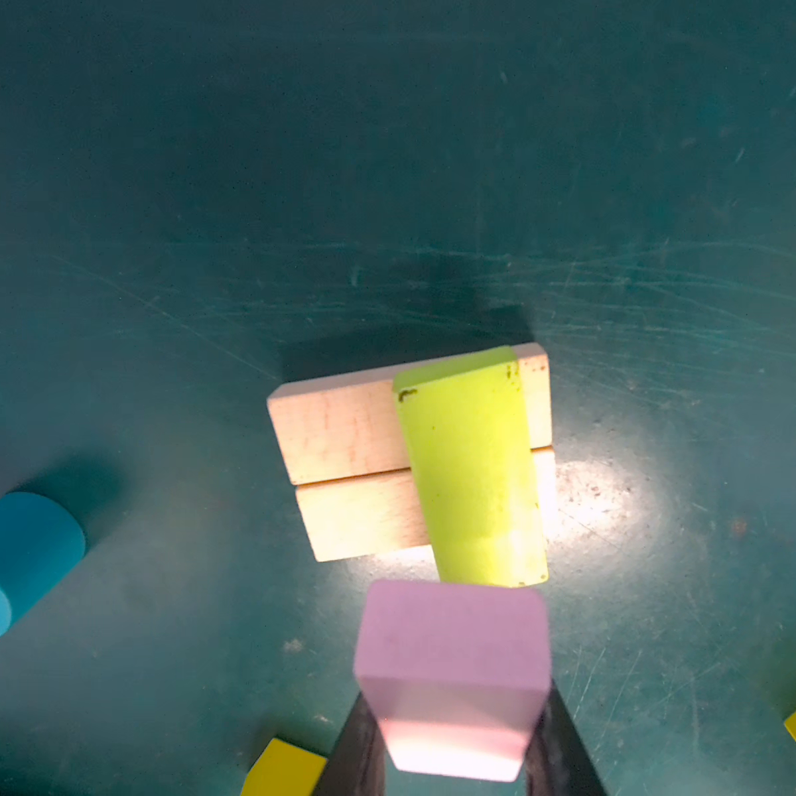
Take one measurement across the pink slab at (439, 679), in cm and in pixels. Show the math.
Physical size ~ 3.0 cm
Opposite edges: (355, 673), (549, 688)
Apparent size = sqrt((549 - 355)**2 + (688 - 673)**2) = 195 px
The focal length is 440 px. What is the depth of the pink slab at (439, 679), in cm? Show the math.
Distance from the camera = focal length * physical size / apparent size = 440 * 3.0 / 195 = 6.8 cm
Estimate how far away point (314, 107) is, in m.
0.106
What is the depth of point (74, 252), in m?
0.117
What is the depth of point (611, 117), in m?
0.107
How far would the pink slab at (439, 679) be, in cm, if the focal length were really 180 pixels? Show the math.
Distance from the camera = focal length * physical size / apparent size = 180 * 3.0 / 195 = 2.8 cm
